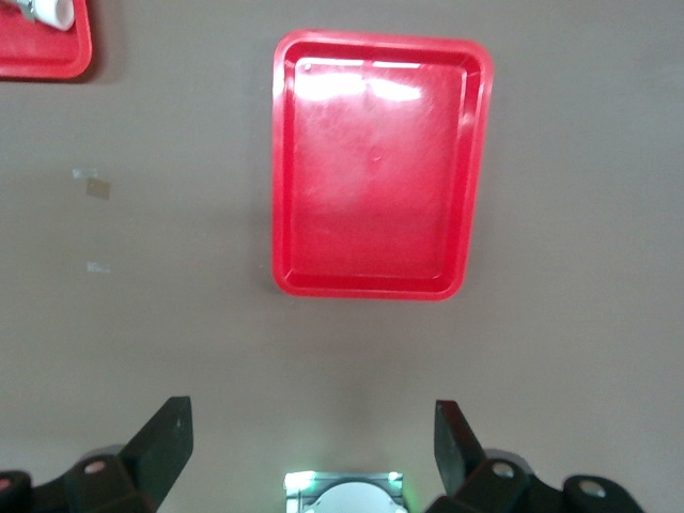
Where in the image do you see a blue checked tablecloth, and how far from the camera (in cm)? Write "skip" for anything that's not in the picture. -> skip
Estimate the camera's range to the tray near (379, 160). A rough figure will do. Write "skip" for anything that's not in the picture. -> 55 cm
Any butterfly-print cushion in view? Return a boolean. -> false
Let me know the depth of point (557, 16). A rough figure will do. -> 51 cm
